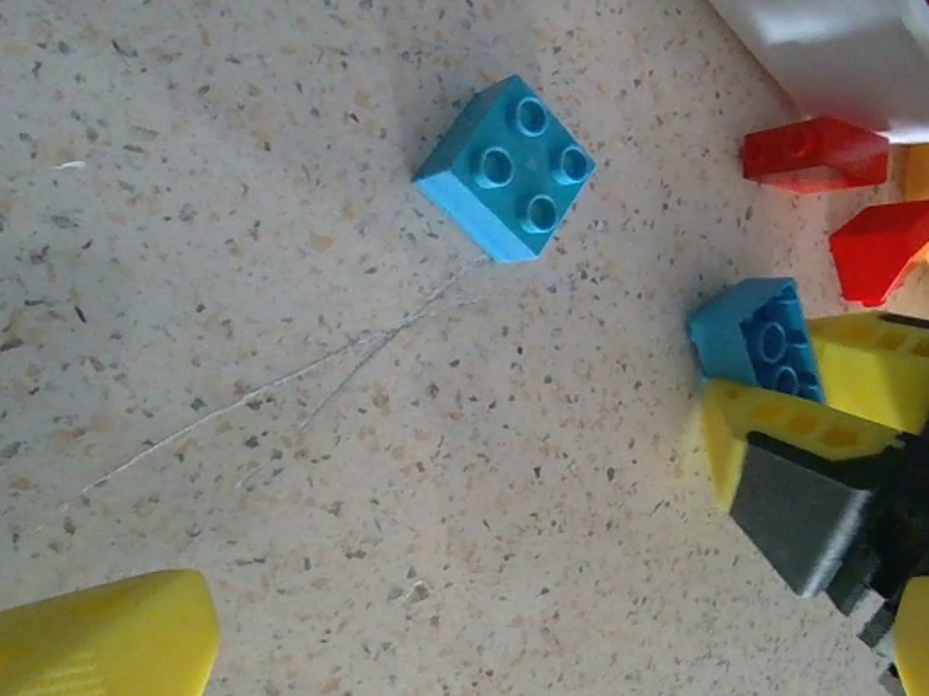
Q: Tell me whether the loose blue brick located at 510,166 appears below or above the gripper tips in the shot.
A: above
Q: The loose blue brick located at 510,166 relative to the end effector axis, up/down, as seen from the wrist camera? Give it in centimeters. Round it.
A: 4 up
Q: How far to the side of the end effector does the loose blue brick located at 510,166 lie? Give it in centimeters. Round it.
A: 1 to the left
